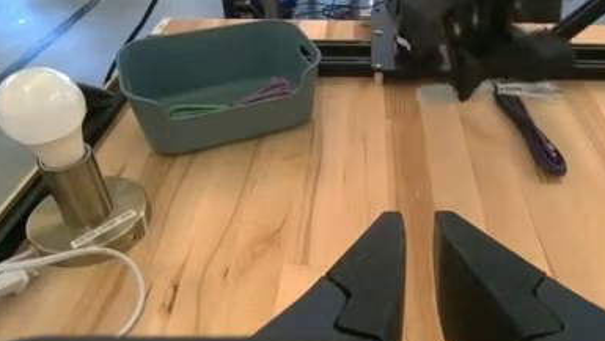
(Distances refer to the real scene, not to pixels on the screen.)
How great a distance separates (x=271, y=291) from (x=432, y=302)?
12.8 centimetres

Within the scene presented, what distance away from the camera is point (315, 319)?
6.3 cm

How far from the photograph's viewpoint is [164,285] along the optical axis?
17.03 inches

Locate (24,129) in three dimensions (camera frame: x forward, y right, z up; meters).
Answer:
(0.397, -0.199, 0.030)

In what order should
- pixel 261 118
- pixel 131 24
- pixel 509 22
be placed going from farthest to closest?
pixel 131 24, pixel 261 118, pixel 509 22

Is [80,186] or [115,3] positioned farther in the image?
[115,3]

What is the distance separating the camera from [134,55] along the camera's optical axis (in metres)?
0.60

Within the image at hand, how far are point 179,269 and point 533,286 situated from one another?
15.84 inches

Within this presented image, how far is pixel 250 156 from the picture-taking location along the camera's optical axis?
55.8cm

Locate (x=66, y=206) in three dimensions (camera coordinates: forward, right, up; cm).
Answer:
(45.2, -19.2, -2.9)

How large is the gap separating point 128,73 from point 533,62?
43.4 cm

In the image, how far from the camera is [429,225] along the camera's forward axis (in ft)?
1.50

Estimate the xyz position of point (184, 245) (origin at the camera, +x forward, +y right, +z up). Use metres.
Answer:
(0.464, -0.100, -0.065)

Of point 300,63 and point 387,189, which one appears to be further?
point 300,63

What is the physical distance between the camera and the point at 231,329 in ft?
1.29

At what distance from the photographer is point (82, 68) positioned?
2668 millimetres

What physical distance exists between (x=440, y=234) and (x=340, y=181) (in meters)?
0.42

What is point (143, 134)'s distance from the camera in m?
0.56

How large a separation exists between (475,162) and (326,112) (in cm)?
19.1

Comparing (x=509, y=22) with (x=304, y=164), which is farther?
(x=304, y=164)

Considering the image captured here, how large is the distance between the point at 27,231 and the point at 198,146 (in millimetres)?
173

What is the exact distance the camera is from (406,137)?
0.56 meters

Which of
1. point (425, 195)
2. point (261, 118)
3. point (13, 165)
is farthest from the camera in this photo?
point (13, 165)
